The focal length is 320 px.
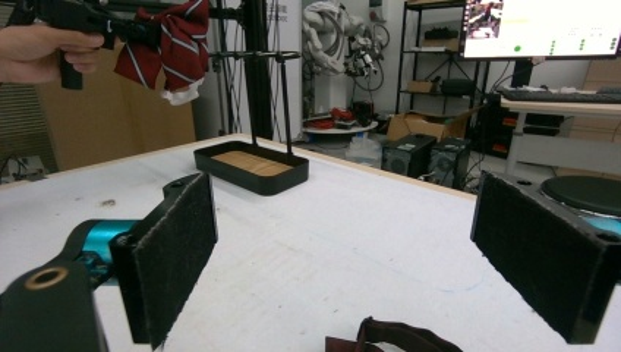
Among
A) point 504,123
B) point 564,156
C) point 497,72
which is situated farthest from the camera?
point 497,72

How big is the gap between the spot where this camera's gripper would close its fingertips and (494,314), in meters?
0.211

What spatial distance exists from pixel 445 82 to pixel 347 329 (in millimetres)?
2895

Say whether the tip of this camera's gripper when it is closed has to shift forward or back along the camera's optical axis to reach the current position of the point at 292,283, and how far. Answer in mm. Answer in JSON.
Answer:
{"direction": "forward", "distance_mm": 166}

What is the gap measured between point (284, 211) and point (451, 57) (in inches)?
121.80

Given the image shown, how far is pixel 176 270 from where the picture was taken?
0.071 meters

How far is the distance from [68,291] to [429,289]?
27.2cm

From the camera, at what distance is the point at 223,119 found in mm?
2227

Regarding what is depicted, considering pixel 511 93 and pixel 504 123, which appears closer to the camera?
pixel 511 93

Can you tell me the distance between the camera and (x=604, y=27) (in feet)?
4.191

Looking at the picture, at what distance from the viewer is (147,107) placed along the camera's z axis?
1.759 m

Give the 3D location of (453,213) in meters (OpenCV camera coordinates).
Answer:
(0.177, 0.048, 0.395)

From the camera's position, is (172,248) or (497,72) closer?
(172,248)

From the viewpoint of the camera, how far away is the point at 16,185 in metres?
0.496

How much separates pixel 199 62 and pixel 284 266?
0.288 metres

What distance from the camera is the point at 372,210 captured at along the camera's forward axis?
406 millimetres

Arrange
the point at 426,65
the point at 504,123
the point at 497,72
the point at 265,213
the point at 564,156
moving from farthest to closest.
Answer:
the point at 426,65, the point at 497,72, the point at 504,123, the point at 564,156, the point at 265,213

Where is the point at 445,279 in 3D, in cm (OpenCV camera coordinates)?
(12.0, 9.3, 28.2)

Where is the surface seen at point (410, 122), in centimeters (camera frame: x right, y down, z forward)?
(82.1, -43.2, 261.3)

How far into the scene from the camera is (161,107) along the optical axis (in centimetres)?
181.8

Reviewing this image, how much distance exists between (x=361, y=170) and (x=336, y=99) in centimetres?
288.4

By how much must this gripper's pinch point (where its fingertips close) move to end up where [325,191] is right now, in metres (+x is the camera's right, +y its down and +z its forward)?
(0.013, 0.017, 0.350)

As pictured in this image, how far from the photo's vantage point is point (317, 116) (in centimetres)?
316.4

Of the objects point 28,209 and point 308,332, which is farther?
point 28,209

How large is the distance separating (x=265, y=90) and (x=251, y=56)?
1.057m

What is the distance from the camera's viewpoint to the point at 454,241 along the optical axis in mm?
338

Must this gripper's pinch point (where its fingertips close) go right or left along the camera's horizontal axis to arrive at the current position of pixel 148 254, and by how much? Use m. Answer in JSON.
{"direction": "left", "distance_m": 0.039}
